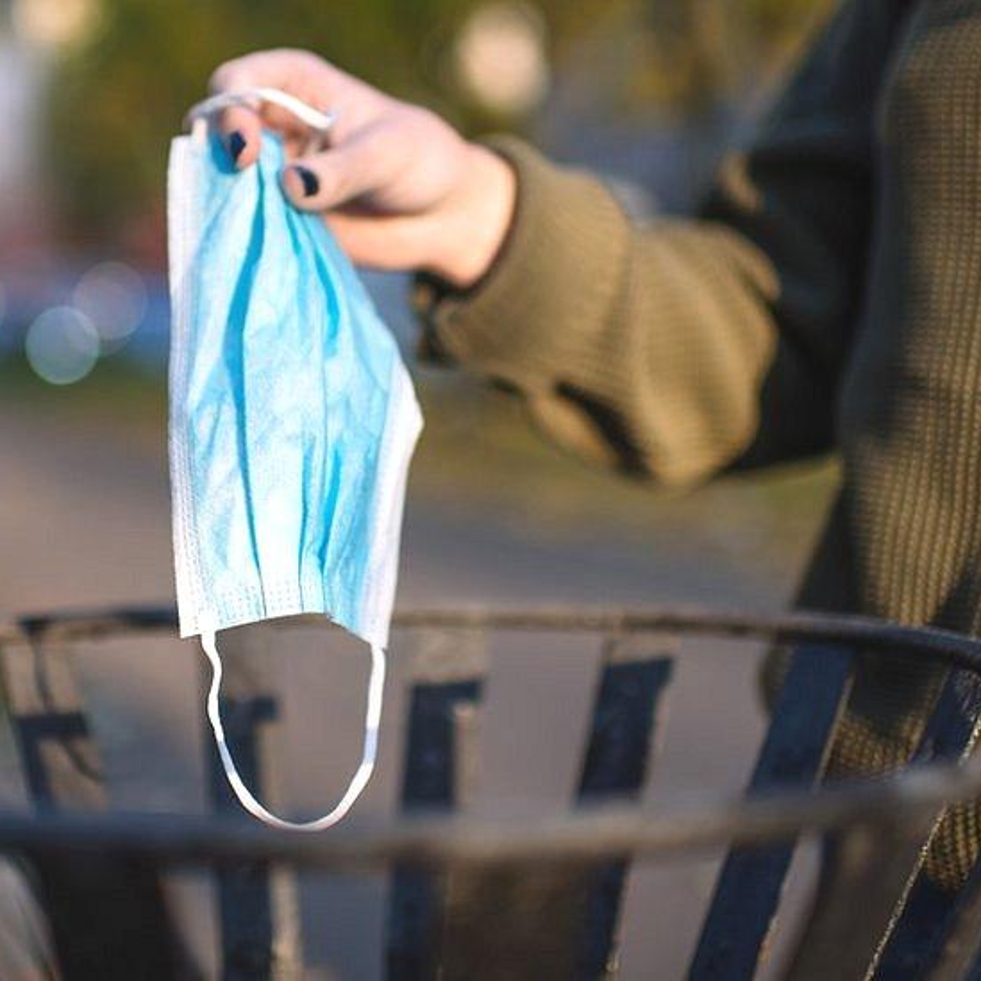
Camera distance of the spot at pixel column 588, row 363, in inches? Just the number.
51.4
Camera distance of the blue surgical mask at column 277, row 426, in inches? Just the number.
38.6
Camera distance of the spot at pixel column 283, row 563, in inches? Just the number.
38.0
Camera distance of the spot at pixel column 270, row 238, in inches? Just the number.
40.9
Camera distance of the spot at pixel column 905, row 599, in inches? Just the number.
45.0
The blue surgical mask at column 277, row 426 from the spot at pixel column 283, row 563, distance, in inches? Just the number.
2.0
